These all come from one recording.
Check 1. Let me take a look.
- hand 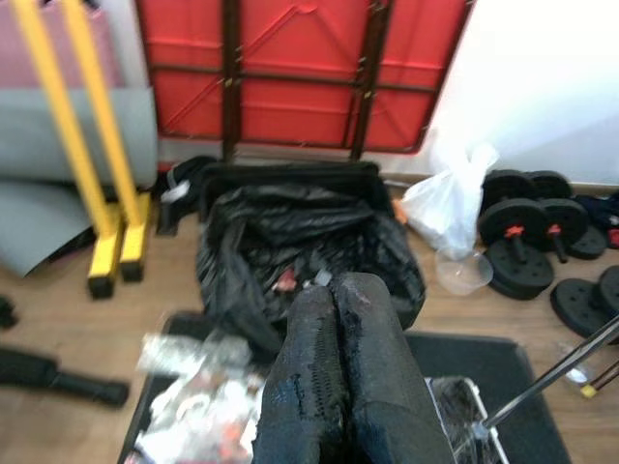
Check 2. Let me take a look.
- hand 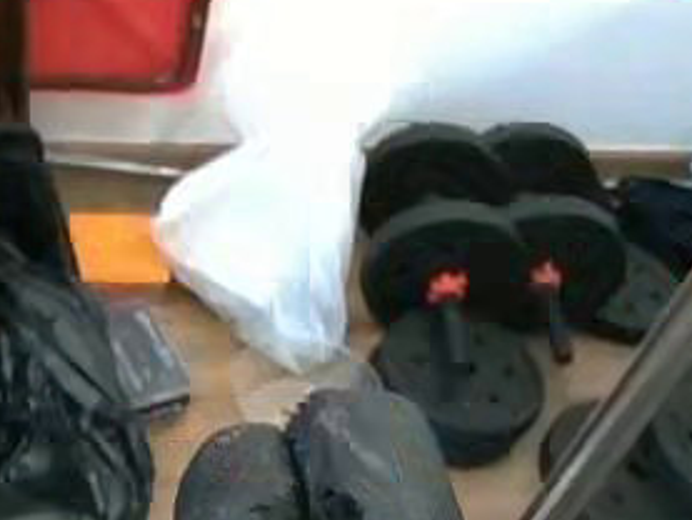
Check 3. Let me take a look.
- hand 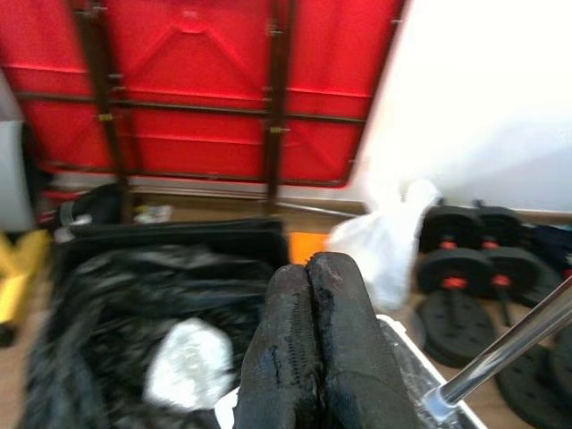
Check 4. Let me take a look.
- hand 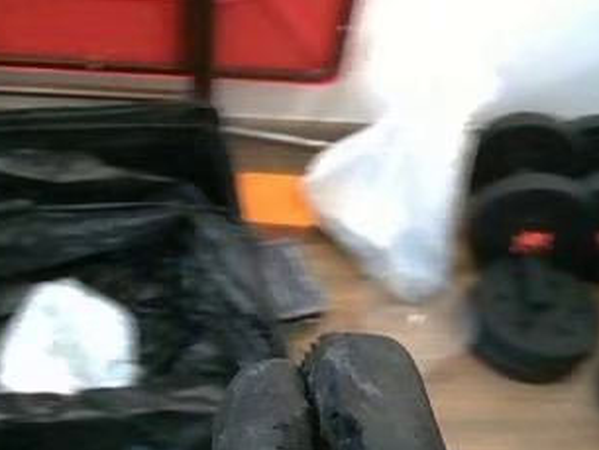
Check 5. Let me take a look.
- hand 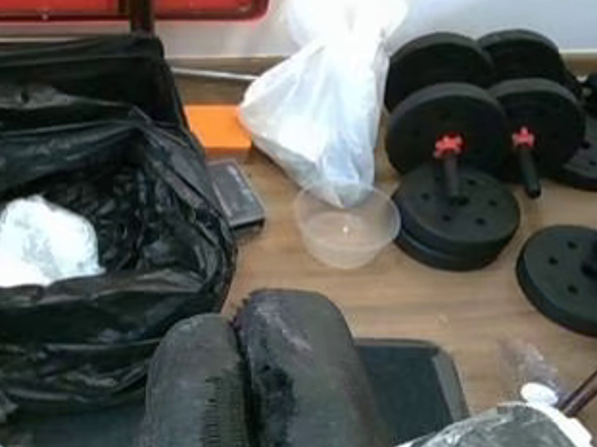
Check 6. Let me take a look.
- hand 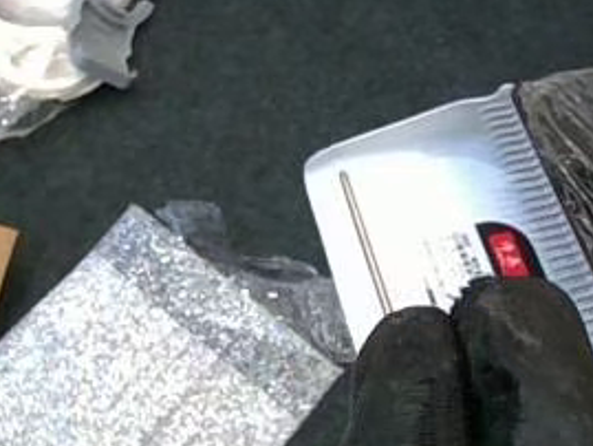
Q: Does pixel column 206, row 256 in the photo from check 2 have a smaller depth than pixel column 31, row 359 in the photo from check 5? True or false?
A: false
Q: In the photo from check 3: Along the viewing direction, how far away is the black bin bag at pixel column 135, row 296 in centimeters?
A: 75.0 centimetres
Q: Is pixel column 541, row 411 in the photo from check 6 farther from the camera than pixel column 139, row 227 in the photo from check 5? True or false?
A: false
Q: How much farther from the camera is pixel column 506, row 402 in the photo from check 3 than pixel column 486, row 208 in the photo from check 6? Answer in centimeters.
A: 35.1 centimetres
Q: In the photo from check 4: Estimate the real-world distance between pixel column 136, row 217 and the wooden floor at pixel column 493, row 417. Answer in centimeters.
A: 56.0 centimetres
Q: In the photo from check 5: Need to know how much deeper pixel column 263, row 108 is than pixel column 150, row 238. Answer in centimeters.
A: 30.8 centimetres
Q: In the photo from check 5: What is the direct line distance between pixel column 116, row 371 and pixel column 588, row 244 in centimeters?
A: 78.8 centimetres
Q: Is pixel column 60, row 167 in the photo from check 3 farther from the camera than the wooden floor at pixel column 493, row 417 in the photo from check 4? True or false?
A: false
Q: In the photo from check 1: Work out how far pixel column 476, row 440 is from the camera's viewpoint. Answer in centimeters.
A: 77.2 centimetres
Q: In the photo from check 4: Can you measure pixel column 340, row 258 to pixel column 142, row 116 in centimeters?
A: 43.5 centimetres
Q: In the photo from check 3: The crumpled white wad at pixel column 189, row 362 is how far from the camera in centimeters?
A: 72.6 centimetres
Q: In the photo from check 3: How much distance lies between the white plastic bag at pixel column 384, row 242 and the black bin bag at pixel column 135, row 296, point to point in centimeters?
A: 61.8 centimetres
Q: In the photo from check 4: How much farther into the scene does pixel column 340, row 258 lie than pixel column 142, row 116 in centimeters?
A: 29.7 centimetres
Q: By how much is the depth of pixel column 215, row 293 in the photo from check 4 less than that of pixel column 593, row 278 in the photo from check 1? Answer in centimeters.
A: 36.2 centimetres
